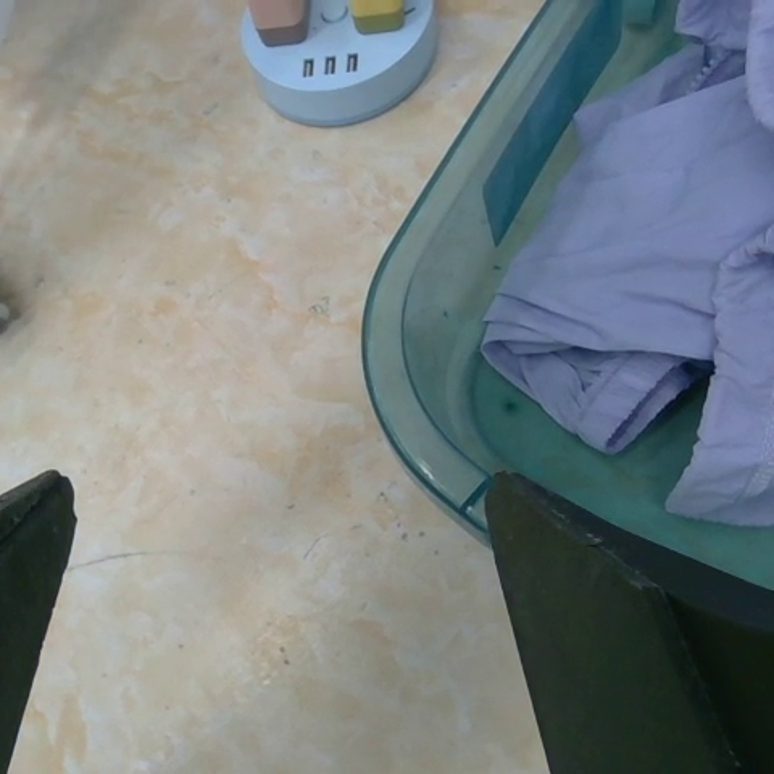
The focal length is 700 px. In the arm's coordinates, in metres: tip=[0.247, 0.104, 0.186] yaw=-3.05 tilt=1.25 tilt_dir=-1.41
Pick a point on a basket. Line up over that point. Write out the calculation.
Basket: at (424, 323)
Spot straight below the gripper: (373, 579)
Offset right in the picture ≈ 0.031 m
Offset up in the picture ≈ 0.091 m
Picture right, in the arm's axes = (cos(yaw), sin(yaw)) = (cos(-3.05), sin(-3.05)) = (-0.996, -0.091)
Picture up, in the arm's axes = (-sin(yaw), cos(yaw)) = (0.091, -0.996)
Move = offset right × picture right + offset up × picture up = 0.031 × (-0.996, -0.091) + 0.091 × (0.091, -0.996) = (-0.023, -0.093) m
New position = tip + move = (0.247, 0.104) + (-0.023, -0.093) = (0.224, 0.011) m
Distance to move = √((-0.023)² + (-0.093)²) = 0.096 m
Lined up already (within 0.02 m)? 0.096 ≥ 0.02, so no
